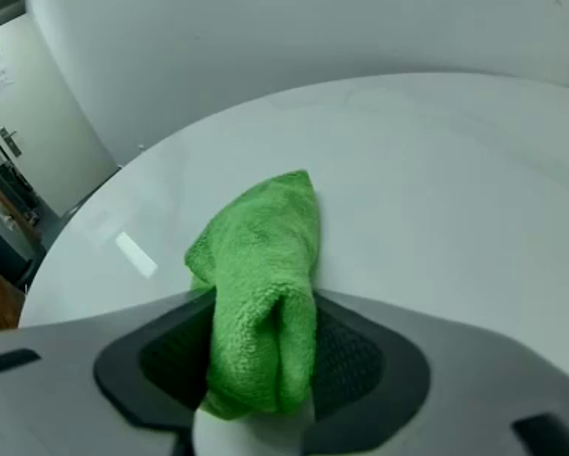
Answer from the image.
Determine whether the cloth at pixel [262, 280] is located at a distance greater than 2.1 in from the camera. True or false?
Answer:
True
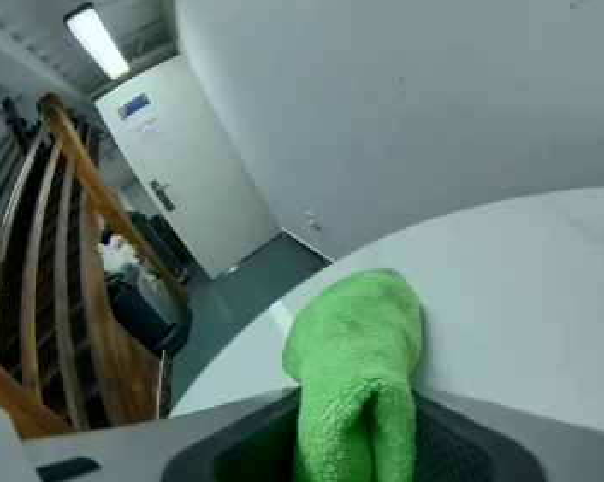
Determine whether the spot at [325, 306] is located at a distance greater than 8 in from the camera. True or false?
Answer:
False
